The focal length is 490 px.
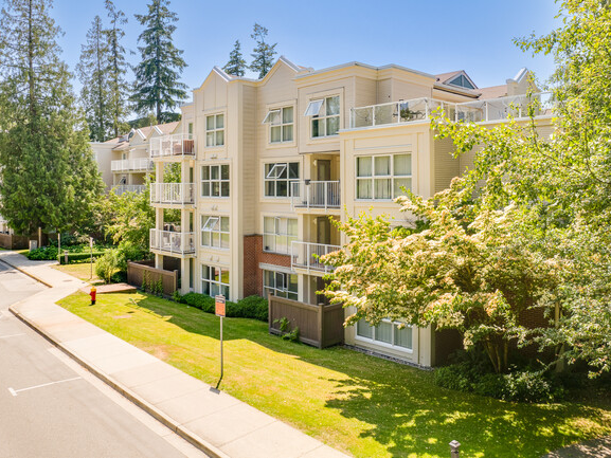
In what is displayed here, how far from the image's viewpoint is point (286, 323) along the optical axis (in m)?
19.5

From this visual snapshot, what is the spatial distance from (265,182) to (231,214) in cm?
238

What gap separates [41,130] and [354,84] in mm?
31517

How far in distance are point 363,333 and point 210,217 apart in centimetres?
1158

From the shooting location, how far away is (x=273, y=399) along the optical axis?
12.4 meters

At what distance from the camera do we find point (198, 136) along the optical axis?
26.5 metres

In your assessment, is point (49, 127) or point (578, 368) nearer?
point (578, 368)

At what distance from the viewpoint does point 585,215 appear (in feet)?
31.8

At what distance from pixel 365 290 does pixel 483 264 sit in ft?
9.78

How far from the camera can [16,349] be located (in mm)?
17020

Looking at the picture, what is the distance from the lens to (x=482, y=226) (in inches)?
472

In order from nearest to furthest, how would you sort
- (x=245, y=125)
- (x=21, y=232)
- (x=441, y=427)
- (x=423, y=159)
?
(x=441, y=427) < (x=423, y=159) < (x=245, y=125) < (x=21, y=232)

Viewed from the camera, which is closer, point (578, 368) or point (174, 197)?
point (578, 368)

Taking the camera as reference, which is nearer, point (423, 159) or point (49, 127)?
point (423, 159)

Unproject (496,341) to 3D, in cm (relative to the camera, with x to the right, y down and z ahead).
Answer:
(519, 306, 1340)

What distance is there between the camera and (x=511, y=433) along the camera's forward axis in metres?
10.2

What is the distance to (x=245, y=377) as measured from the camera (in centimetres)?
1409

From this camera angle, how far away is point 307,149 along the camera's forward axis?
2187 centimetres

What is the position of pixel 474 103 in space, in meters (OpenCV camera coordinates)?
(5.72, -4.26, 16.62)

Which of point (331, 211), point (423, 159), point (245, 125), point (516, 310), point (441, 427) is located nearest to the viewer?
point (441, 427)

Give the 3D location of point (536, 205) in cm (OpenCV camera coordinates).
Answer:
(494, -50, 1056)

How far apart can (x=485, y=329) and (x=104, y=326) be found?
1519 cm

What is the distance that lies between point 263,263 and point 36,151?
25.8 m
